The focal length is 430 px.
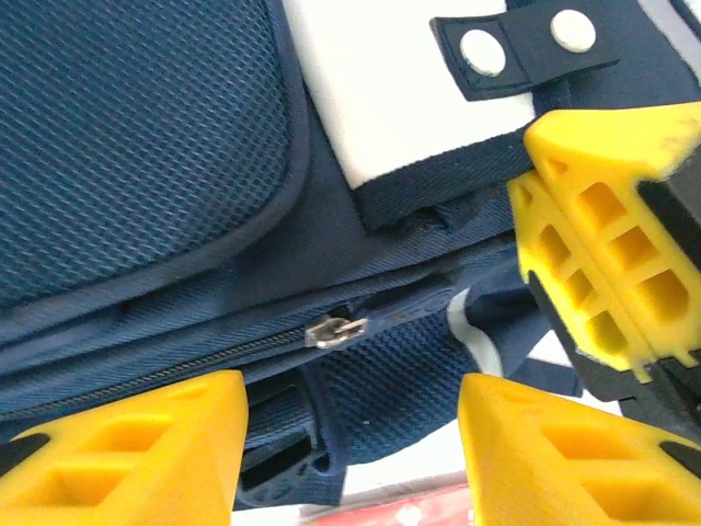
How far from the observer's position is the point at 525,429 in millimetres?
67

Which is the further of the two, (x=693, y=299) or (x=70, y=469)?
(x=693, y=299)

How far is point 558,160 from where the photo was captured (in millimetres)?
103

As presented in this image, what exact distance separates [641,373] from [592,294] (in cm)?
2.1

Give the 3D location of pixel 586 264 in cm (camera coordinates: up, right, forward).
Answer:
(-0.1, 5.7, 10.3)

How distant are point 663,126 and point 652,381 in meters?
0.06

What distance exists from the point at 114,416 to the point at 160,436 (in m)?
0.01

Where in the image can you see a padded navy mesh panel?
(133, 121)

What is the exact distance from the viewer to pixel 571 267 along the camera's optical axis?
0.352 ft

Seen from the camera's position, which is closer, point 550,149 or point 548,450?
point 548,450

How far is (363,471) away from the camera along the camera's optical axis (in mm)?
252

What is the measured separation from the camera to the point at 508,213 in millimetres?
127

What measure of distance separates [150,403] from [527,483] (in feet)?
0.20

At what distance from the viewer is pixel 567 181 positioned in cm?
10.0

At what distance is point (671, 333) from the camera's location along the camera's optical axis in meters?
0.09

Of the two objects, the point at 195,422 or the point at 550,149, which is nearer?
the point at 195,422

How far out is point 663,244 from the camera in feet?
0.28

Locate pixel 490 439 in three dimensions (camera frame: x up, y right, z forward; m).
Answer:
(-0.032, 0.025, 0.076)
